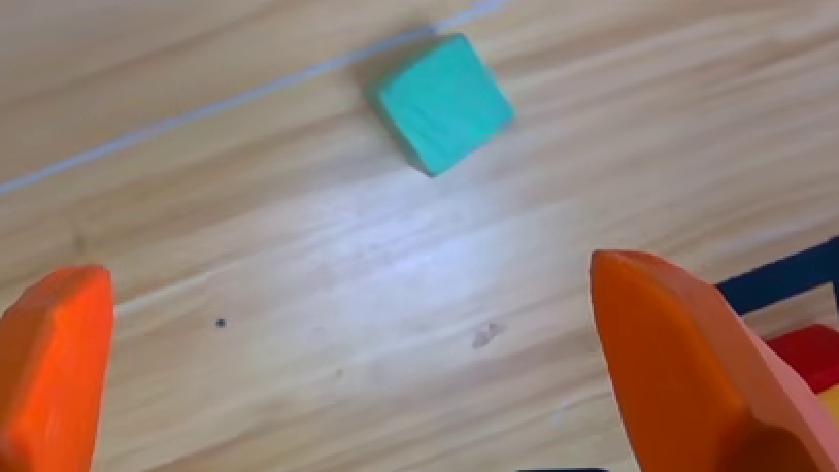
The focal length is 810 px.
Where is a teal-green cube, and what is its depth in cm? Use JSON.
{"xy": [444, 104], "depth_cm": 30.7}
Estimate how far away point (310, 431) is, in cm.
37.6
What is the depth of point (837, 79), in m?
0.355
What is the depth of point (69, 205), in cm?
34.7
